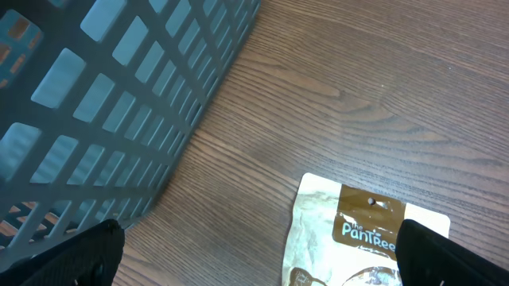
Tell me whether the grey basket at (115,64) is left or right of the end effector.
left
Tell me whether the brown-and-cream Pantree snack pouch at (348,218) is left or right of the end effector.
right
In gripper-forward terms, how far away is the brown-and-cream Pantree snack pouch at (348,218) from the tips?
13.3 cm
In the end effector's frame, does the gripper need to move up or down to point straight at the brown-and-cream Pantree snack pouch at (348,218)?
down
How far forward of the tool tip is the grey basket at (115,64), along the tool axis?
7.3 cm
